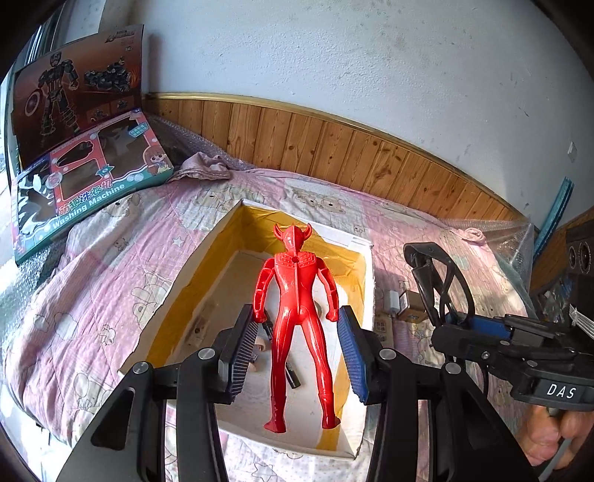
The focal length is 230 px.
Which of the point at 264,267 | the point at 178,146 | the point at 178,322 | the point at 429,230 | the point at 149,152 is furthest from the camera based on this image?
the point at 429,230

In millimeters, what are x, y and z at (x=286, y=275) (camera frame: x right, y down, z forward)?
(-6, 13, 121)

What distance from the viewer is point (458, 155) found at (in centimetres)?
58.1

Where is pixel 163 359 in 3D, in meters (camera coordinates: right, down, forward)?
(-0.167, 0.135, 0.227)

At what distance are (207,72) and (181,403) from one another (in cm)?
75.4

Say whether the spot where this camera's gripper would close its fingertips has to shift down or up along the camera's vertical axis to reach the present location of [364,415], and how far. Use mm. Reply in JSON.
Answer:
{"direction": "down", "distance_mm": 115}

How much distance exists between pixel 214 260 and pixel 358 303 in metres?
0.22

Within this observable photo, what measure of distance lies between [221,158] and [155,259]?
1.346 feet

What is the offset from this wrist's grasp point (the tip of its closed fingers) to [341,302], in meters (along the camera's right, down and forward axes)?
(0.081, 0.057, 0.268)

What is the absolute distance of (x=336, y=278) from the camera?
1.371 ft

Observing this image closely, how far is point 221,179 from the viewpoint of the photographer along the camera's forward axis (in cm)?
61.0

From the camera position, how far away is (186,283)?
10.23 inches

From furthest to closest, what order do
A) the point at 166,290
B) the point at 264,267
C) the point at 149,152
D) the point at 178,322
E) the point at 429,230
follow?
the point at 429,230 > the point at 149,152 > the point at 166,290 > the point at 178,322 > the point at 264,267

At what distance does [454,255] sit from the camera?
63.4 centimetres

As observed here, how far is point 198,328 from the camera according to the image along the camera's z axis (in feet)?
0.98

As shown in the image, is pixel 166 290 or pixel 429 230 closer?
pixel 166 290

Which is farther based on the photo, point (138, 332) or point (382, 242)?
point (382, 242)

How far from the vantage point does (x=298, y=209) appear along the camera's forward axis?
0.58 meters

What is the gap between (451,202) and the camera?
2.295 feet

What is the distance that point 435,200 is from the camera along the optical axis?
2.318 ft

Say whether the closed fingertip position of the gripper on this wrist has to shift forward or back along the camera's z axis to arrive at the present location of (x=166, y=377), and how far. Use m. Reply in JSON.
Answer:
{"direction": "back", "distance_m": 0.066}

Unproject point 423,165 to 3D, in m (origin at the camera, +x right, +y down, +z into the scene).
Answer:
(0.414, -0.282, 0.625)

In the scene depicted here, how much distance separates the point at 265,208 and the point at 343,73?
47.2 centimetres

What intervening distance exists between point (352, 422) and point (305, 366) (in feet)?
0.46

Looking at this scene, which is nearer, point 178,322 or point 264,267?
point 264,267

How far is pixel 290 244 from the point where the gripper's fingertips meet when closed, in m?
0.04

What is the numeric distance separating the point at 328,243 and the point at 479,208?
767 mm
